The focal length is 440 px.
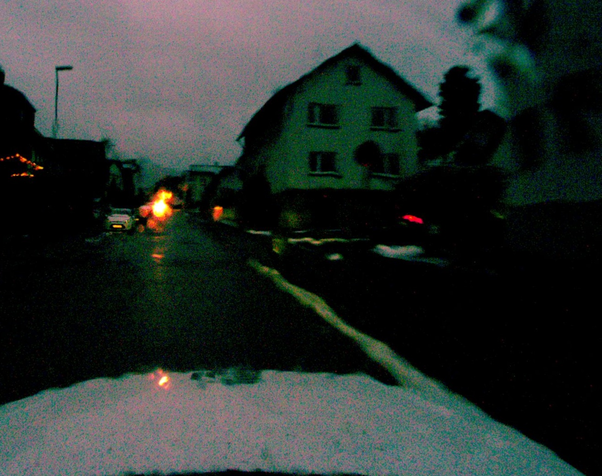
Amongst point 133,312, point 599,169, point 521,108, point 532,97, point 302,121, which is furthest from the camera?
point 302,121

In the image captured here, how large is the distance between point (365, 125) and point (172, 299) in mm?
23181

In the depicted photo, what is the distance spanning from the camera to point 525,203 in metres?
11.5

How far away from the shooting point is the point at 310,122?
2710cm

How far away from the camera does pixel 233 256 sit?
46.6 ft

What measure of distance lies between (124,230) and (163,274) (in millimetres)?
16776

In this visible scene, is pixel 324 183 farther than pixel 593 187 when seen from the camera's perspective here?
Yes

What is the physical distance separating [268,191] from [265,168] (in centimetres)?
484

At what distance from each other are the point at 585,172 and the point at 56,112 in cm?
1957

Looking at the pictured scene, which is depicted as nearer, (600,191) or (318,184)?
(600,191)

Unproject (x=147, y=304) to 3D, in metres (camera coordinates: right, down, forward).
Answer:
(-2.53, 1.09, 7.01)

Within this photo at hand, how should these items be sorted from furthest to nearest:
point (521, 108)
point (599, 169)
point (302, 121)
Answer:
point (302, 121) → point (521, 108) → point (599, 169)

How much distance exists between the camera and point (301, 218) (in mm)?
26887

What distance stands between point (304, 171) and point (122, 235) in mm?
11592

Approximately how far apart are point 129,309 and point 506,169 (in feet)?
34.3

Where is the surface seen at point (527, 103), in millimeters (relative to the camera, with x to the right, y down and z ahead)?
(5071, -3055, 11075)

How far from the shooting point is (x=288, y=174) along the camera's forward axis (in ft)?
87.6

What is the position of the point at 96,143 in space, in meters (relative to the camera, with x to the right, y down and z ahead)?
(-20.68, -9.26, 41.36)

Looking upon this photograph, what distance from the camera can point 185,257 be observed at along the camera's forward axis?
1347 centimetres

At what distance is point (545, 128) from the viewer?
33.6ft

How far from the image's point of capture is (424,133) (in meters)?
29.2

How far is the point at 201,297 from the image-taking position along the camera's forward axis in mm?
7710

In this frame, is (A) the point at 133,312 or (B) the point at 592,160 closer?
(A) the point at 133,312
